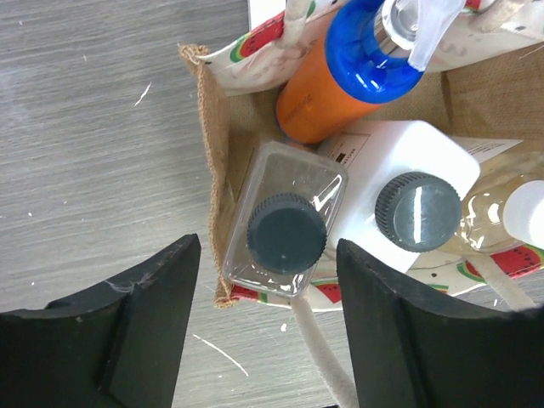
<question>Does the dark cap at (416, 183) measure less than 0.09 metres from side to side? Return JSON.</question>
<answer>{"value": true}</answer>
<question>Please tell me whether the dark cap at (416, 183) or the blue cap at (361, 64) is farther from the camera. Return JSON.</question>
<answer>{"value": "blue cap"}</answer>
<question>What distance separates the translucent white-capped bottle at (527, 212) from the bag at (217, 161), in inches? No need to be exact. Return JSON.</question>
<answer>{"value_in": 6}</answer>
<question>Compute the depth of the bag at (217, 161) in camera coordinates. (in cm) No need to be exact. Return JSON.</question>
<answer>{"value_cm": 17}</answer>
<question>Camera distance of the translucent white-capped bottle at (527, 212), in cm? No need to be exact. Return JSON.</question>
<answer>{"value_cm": 15}</answer>
